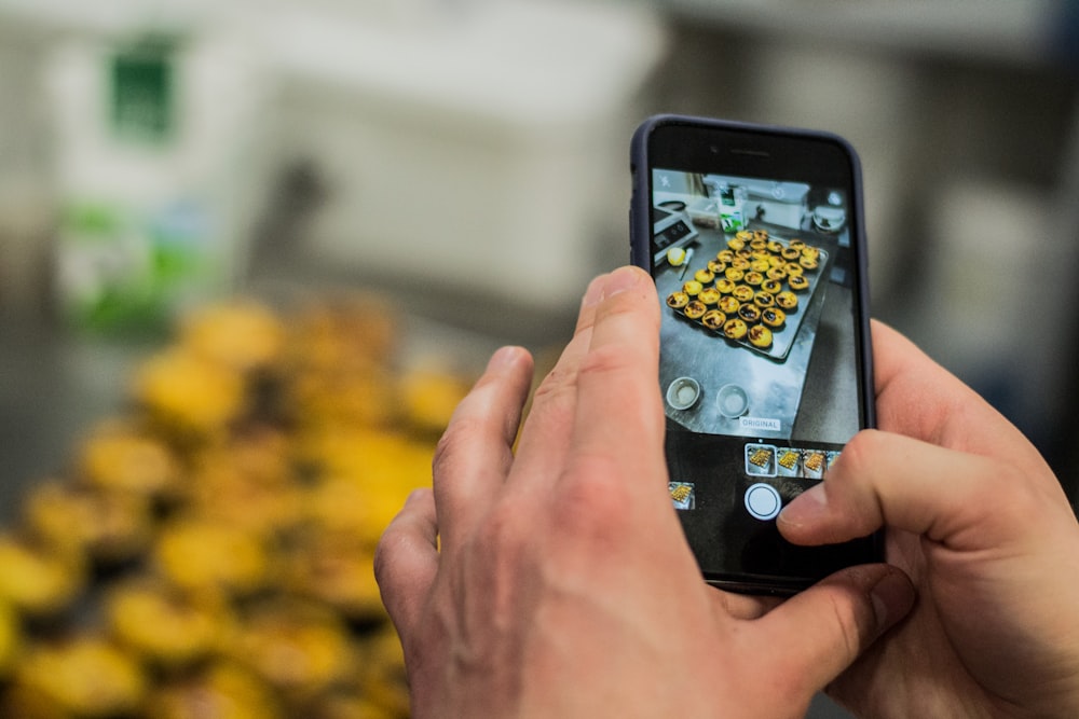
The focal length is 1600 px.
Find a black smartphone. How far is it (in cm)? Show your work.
Position in the image: (753, 332)
Opposite edges: (740, 125), (773, 591)
Apparent span = √((773 - 740)² + (591 - 125)²) = 467 px
Actual span ≈ 14.0 cm
Distance from the camera = focal length · actual span / apparent span = 1600 · 14.0 / 467 = 48.0 cm
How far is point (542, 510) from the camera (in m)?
0.395
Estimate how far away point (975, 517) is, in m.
0.418
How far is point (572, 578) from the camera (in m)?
0.382
